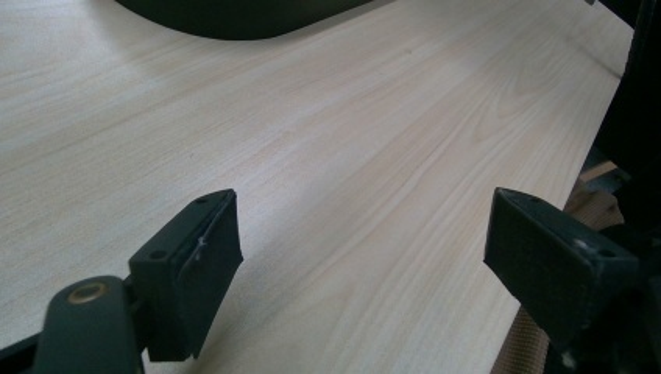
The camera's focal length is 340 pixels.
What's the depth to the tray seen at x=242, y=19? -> around 18.2 centimeters
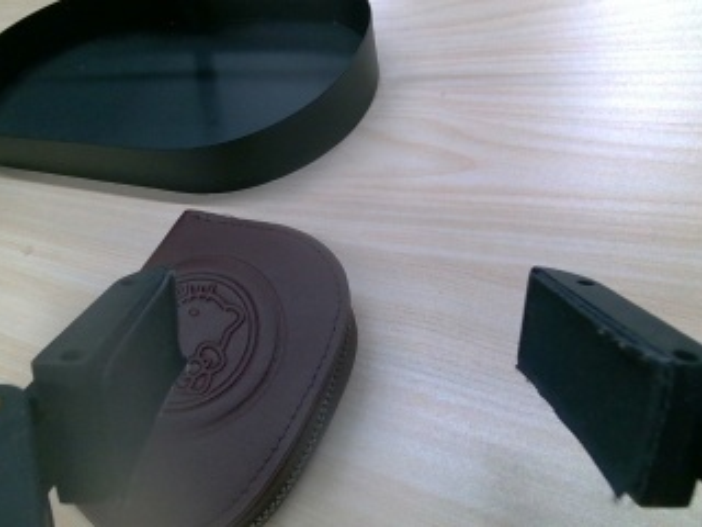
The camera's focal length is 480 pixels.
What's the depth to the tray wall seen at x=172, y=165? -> around 21.7 centimeters
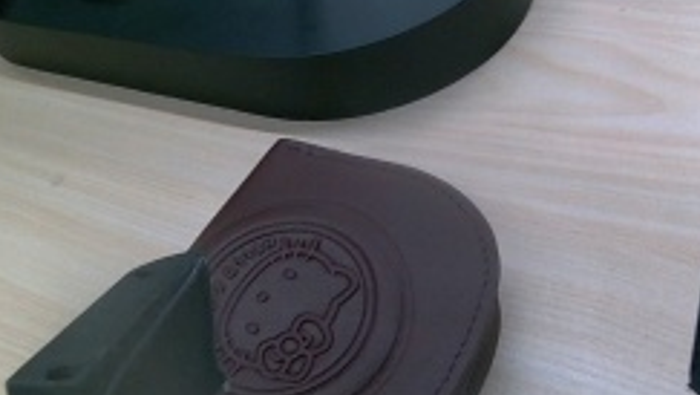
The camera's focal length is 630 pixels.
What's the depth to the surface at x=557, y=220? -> around 18.2 centimeters
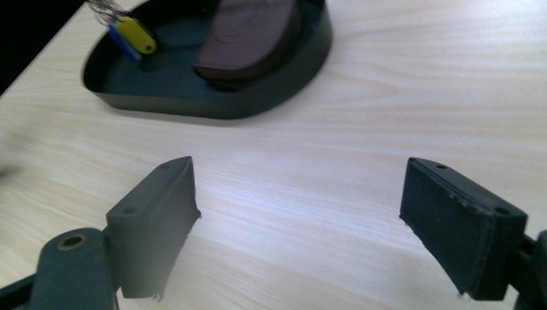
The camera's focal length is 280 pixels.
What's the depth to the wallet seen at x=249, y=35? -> around 23.3 centimeters
